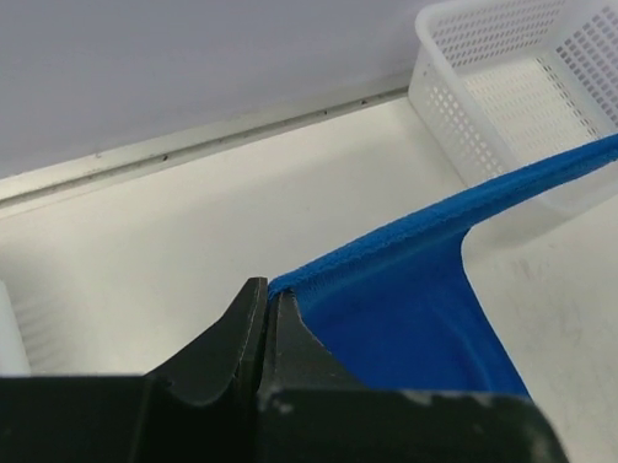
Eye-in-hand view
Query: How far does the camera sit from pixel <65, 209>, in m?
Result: Around 0.435 m.
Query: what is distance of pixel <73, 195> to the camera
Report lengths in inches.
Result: It's about 17.5 in away.
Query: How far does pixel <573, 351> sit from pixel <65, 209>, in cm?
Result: Somewhere around 54.2 cm.
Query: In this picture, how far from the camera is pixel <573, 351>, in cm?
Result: Estimated at 53.3 cm.
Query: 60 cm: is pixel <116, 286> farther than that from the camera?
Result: no
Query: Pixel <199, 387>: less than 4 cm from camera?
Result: no
